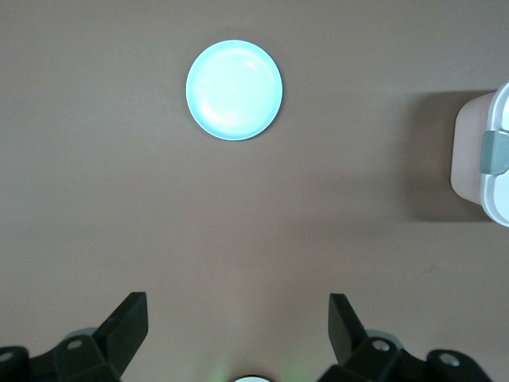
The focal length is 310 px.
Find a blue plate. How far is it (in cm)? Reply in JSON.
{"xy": [234, 87], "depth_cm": 59.8}
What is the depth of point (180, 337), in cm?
70.0
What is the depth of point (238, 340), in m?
0.695
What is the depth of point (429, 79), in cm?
58.7
